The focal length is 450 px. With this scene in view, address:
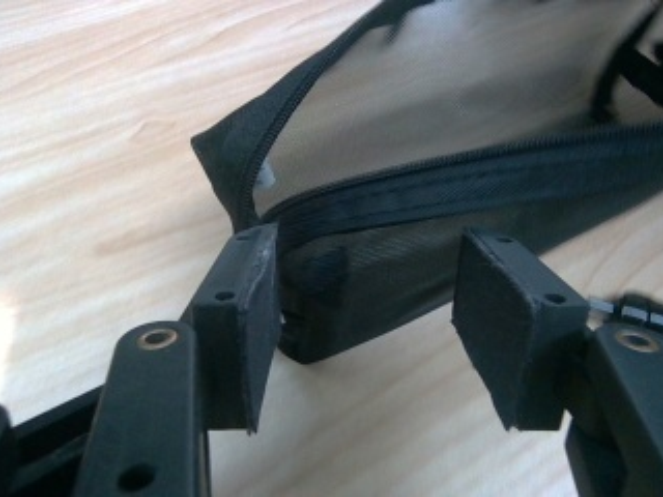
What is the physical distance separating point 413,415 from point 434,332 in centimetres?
3.0

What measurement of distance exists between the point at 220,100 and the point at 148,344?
0.599 ft

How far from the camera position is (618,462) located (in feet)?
0.20

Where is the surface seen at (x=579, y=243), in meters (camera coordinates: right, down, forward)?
(0.100, -0.002, 0.182)

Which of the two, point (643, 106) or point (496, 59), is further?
point (496, 59)

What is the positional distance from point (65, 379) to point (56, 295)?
3.4cm

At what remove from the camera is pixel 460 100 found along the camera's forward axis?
0.750 ft

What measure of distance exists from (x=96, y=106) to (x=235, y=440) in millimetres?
177

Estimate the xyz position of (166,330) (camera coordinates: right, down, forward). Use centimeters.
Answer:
(-2.7, 1.3, 7.2)

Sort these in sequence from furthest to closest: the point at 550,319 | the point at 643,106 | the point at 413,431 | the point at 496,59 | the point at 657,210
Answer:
the point at 496,59, the point at 643,106, the point at 657,210, the point at 413,431, the point at 550,319

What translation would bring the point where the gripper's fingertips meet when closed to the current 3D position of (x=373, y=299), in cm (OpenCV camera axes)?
(0.6, 0.9, 3.7)

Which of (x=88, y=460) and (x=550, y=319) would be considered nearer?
(x=88, y=460)

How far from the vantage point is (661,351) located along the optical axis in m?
0.07

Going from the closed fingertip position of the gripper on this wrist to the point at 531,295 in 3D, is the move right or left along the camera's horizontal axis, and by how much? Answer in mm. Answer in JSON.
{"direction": "right", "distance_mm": 25}

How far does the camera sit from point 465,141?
21.2 centimetres

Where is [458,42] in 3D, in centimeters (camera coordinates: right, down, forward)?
(7.3, -11.8, 25.7)

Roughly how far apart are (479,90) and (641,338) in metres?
0.19

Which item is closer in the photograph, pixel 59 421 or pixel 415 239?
pixel 59 421

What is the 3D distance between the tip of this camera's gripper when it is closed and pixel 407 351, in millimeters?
53

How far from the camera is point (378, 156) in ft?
0.67

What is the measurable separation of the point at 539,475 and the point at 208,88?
21.9cm

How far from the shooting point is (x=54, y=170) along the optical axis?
0.20 metres

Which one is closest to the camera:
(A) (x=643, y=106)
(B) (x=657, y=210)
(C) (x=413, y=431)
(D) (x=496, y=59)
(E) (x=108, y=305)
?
(C) (x=413, y=431)

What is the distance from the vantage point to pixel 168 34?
257 millimetres

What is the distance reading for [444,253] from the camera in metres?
0.16

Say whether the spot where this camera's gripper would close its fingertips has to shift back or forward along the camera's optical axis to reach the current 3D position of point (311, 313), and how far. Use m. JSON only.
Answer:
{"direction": "forward", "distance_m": 0.026}

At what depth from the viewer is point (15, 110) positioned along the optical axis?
8.59 inches
